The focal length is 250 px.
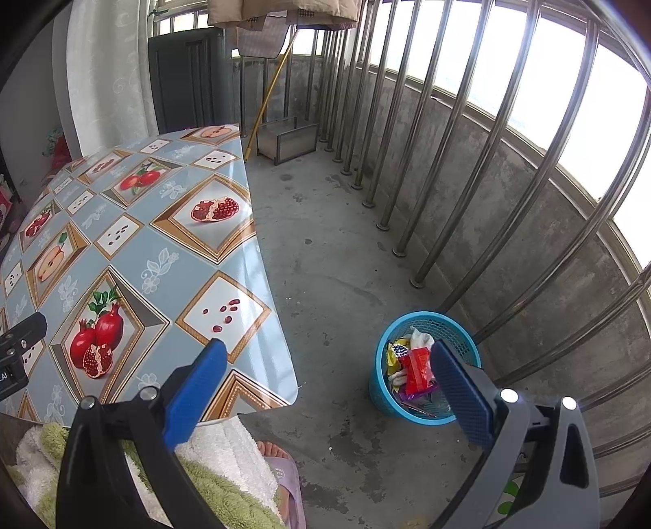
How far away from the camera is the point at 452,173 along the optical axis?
2.421ft

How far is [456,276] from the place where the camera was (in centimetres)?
82.1

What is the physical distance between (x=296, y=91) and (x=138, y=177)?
1.51 metres

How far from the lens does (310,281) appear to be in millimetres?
819

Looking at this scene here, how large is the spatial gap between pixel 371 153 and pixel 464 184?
1.633 feet

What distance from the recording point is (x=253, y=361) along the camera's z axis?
0.18 m

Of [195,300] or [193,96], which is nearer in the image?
[195,300]

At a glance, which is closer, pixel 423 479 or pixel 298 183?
pixel 423 479

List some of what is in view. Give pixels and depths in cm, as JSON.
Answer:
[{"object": "fluffy green-and-white robe", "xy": [228, 464], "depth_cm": 20.6}, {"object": "trash basket", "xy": [422, 366], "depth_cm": 43.5}, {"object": "stained concrete floor", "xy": [337, 261], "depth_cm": 88.4}, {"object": "balcony railing", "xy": [479, 171], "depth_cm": 48.7}, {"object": "lilac slipper", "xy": [285, 476], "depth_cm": 39.8}]

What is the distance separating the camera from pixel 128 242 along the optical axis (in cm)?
23.8

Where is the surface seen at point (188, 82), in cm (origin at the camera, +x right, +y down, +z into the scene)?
(-57.2, -80.4, 69.5)

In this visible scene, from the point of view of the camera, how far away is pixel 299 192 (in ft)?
3.67

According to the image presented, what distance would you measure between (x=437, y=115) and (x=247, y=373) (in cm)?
96.2

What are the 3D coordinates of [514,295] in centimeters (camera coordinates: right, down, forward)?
(55.1, 6.1, 57.6)

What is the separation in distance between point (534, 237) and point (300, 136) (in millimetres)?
1218

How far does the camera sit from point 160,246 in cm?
24.0

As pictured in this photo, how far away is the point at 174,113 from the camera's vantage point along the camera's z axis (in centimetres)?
77.8

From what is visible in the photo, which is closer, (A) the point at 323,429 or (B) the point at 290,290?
(A) the point at 323,429
